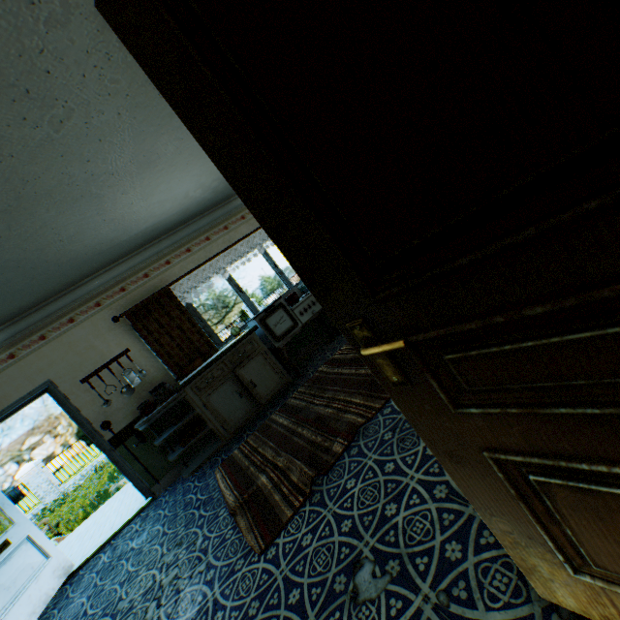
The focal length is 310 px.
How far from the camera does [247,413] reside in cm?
464

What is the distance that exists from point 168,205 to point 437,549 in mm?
4622

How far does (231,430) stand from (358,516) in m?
3.03

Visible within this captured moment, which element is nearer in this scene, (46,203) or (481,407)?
(481,407)

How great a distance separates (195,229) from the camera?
545cm

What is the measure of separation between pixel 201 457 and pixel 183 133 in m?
4.16

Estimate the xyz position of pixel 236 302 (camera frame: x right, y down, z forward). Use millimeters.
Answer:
(-17651, -1753, 74812)

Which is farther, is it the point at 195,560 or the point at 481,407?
the point at 195,560

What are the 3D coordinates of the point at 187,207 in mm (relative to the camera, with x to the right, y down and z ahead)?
(-1896, -1581, 4797)

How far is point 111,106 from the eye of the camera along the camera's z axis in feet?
7.58

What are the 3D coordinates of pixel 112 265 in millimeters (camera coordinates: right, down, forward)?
(-3041, -680, 4781)

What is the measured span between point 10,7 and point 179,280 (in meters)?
3.88

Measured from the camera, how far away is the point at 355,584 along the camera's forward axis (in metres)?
1.54

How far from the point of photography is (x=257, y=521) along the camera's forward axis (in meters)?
2.46

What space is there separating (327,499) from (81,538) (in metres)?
5.71

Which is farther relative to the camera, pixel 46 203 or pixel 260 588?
pixel 46 203

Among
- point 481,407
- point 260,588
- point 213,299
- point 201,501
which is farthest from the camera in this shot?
point 213,299

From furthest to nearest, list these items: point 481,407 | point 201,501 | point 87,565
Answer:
point 87,565 → point 201,501 → point 481,407

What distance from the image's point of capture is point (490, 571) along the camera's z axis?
4.03 ft

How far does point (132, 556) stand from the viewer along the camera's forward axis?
3.45 metres

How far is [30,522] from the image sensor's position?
161 inches

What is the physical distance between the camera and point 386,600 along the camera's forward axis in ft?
4.54

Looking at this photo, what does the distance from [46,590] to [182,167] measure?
17.6 feet
